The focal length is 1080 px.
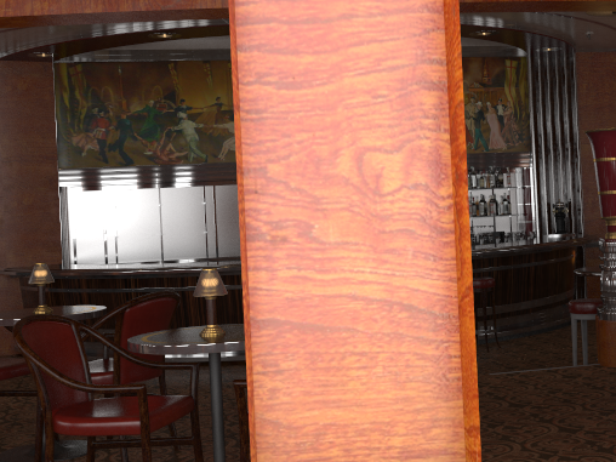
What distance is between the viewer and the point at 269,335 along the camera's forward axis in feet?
7.08

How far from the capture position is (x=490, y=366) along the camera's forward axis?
10.1 metres

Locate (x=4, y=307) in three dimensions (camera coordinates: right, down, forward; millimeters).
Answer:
(-3617, 909, 13356)

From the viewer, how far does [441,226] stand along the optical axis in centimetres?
216

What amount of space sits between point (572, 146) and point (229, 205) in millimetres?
4733

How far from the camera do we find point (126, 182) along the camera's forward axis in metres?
13.8

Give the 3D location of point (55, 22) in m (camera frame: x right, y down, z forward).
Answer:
(-1.10, -0.92, 4.82)

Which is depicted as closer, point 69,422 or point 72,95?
point 69,422

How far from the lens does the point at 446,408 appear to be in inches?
85.3

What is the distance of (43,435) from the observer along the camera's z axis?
567cm

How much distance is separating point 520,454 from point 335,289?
10.0 ft

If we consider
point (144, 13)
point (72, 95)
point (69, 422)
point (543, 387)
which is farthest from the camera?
point (72, 95)

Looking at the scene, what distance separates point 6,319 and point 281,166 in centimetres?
355

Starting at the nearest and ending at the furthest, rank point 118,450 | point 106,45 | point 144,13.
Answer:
point 144,13 < point 118,450 < point 106,45

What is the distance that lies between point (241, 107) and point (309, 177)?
193 millimetres

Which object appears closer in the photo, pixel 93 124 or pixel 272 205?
pixel 272 205

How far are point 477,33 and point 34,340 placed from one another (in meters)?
9.11

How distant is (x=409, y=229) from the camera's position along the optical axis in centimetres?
216

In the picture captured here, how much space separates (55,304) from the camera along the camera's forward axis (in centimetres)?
1256

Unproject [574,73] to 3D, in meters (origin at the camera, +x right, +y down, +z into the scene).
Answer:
(3.65, -2.17, 14.45)

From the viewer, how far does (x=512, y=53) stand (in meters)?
14.6

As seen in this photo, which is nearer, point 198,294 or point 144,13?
point 198,294

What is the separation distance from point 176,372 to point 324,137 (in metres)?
9.11
